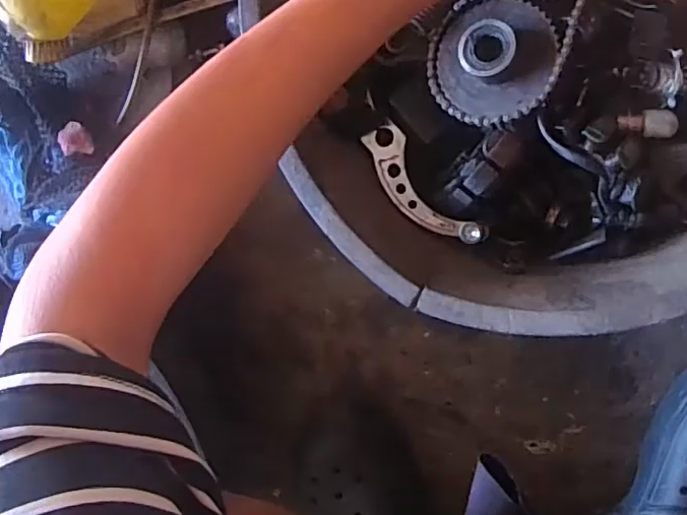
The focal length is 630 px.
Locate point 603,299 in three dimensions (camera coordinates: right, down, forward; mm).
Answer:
(147, 27, 336)

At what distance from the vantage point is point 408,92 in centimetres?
40.7

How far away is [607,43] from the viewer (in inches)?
14.41

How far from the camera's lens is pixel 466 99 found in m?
0.37

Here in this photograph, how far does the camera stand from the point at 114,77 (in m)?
0.60

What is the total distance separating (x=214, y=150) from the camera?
0.731ft

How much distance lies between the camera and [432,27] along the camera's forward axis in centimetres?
38.3

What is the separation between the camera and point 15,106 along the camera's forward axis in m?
0.57

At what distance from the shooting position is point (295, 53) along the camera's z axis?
0.784ft

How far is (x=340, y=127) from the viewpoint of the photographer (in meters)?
0.41
